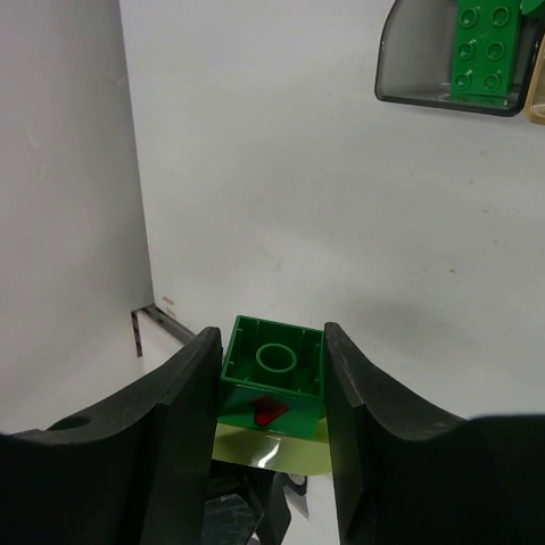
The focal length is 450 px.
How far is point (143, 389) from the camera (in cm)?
9.1
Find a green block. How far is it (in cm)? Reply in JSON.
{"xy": [272, 380], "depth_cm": 13.9}
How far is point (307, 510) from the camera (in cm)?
54.4
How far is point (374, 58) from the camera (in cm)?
30.9
